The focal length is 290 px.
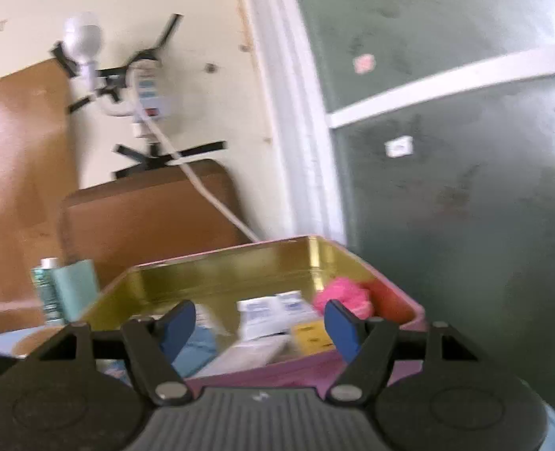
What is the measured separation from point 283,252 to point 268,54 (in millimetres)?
413

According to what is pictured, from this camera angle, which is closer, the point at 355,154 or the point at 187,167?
the point at 355,154

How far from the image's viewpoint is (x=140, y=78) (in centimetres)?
45.3

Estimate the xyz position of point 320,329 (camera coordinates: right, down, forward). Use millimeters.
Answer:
(38, 89, 243)

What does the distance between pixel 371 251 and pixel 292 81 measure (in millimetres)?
366

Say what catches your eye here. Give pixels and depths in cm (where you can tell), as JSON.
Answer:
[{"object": "pink puff", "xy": [346, 298]}, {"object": "white-and-blue pack", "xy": [266, 314], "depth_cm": 28.9}, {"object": "teal cup", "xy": [76, 286], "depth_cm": 41.1}, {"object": "yellow tissue pack", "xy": [309, 337], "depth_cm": 23.4}, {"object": "blue cloth", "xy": [194, 349], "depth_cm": 25.9}]

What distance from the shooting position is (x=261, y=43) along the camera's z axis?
1.778 feet

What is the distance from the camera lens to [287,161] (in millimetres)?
590

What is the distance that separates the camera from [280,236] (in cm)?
63.7

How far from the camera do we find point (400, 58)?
0.874 ft

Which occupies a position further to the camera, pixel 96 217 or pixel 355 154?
pixel 96 217

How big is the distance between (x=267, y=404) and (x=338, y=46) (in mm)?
431

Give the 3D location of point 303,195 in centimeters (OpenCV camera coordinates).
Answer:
(5.4, -6.1, 60.6)

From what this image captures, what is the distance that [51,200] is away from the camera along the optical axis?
0.446m

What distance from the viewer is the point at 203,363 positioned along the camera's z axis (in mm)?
249

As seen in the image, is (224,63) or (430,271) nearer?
(430,271)

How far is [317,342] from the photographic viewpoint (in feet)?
0.749

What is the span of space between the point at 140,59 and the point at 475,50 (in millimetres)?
538
